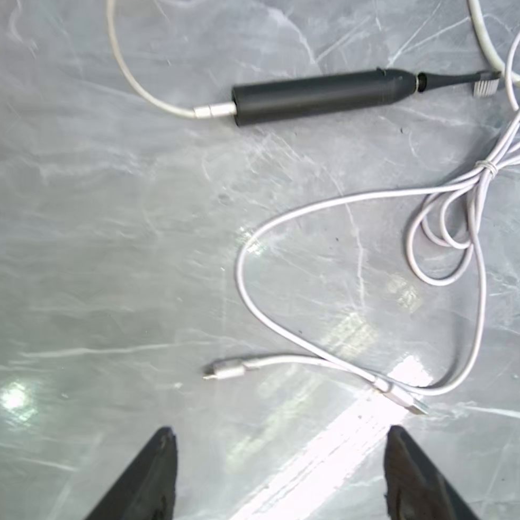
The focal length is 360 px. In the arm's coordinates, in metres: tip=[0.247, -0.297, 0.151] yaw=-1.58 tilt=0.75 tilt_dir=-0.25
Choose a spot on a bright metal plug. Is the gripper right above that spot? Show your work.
Bright metal plug: pixel (225, 371)
Where the gripper would land: (237, 388)
Gap right in the image ~ -0.007 m
Gap up in the image ~ 0.009 m
Image right, in the arm's axes = (cos(yaw), sin(yaw)) = (cos(-1.58), sin(-1.58)) = (-0.009, -1.000)
Image up, in the arm's axes = (-sin(yaw), cos(yaw)) = (1.000, -0.009)
Move = gap right * image right + gap up * image up = -0.007 * (-0.009, -1.000) + 0.009 * (1.000, -0.009) = (0.009, 0.007) m
New position = tip + move = (0.247, -0.297) + (0.009, 0.007) = (0.256, -0.290) m
Length of the move = sqrt(0.009**2 + 0.007**2) = 0.011 m
Lined up (within 0.02 m)? 0.011 < 0.02, so yes
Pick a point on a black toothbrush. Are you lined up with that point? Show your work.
Black toothbrush: pixel (314, 94)
Where the gripper would land: (237, 388)
Gap right in the image ~ 0.044 m
Gap up in the image ~ 0.177 m
Image right, in the arm's axes = (cos(yaw), sin(yaw)) = (cos(-1.58), sin(-1.58)) = (-0.009, -1.000)
Image up, in the arm's axes = (-sin(yaw), cos(yaw)) = (1.000, -0.009)
Move = gap right * image right + gap up * image up = 0.044 * (-0.009, -1.000) + 0.177 * (1.000, -0.009) = (0.177, -0.046) m
New position = tip + move = (0.247, -0.297) + (0.177, -0.046) = (0.424, -0.343) m
Length of the move = sqrt(0.177**2 + (-0.046)**2) = 0.183 m
Lined up (within 0.02 m)? 0.183 >= 0.02, so no
